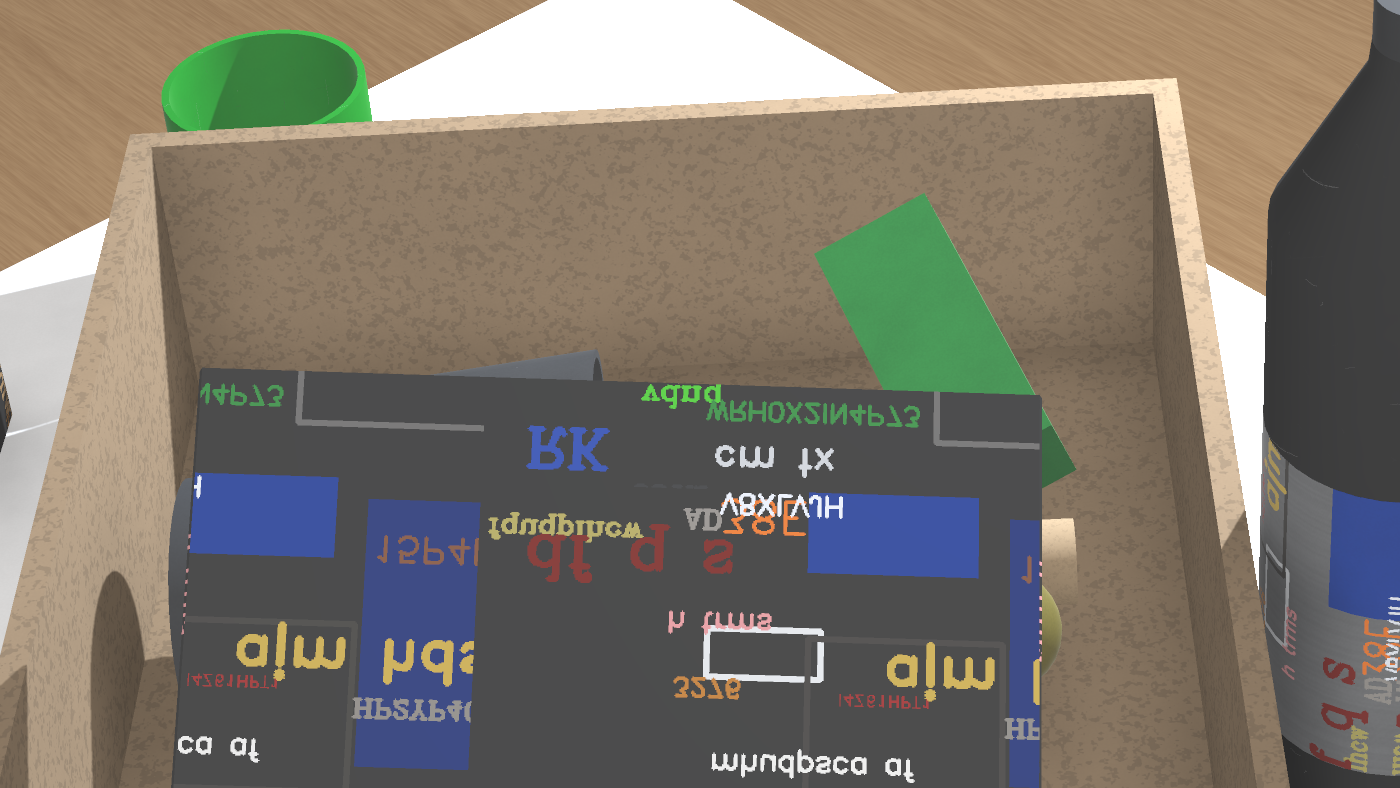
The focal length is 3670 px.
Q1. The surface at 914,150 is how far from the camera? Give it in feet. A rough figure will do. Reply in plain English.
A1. From the viewpoint of this photo, the surface at 914,150 is 5ft away.

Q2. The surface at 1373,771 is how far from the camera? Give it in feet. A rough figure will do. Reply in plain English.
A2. From the viewpoint of this photo, the surface at 1373,771 is 4ft away.

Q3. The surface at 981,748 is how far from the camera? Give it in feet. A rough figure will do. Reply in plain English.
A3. From the viewpoint of this photo, the surface at 981,748 is 4ft away.

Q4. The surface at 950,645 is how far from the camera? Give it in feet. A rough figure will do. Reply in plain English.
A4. From the viewpoint of this photo, the surface at 950,645 is 4ft away.

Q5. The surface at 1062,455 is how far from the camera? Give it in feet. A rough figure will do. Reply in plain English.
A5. From the viewpoint of this photo, the surface at 1062,455 is 4ft away.

